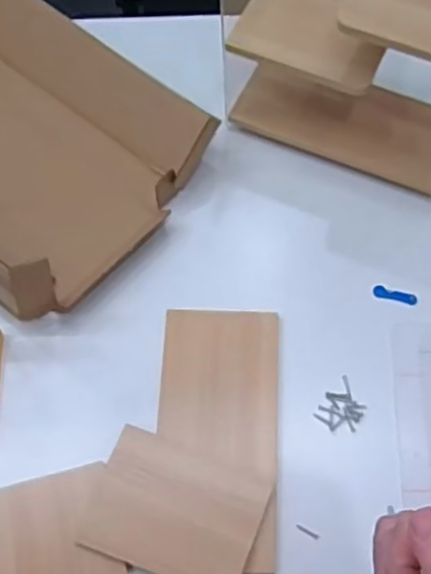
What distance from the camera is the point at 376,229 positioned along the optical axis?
929mm

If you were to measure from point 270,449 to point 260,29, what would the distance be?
55.6cm

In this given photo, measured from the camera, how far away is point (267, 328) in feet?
2.838

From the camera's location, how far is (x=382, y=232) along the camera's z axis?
3.037 feet

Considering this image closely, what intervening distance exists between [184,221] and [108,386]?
0.265m

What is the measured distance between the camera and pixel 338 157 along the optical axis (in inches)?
38.77

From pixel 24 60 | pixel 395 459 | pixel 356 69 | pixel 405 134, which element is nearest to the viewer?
pixel 395 459

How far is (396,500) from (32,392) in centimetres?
49.4

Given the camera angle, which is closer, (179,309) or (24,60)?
(179,309)

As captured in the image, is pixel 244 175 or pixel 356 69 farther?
pixel 244 175

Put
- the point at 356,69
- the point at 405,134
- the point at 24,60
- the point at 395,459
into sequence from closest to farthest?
the point at 395,459 → the point at 356,69 → the point at 405,134 → the point at 24,60

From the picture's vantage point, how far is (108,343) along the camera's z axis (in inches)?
34.39

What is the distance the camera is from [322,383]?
0.831m

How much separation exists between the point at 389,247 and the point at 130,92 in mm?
444

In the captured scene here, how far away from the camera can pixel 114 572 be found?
717 millimetres

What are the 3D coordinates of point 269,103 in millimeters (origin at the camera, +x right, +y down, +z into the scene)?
(85, -275, 1022)

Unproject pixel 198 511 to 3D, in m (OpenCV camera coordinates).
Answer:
(-0.021, 0.270, 0.746)

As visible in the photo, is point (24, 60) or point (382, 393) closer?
point (382, 393)

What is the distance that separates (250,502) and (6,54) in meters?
0.780

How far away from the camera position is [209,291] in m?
0.896

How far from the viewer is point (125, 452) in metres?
0.789

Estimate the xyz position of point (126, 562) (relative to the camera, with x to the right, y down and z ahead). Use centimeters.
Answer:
(-10.4, 32.2, 72.2)

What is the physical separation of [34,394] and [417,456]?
1.660ft
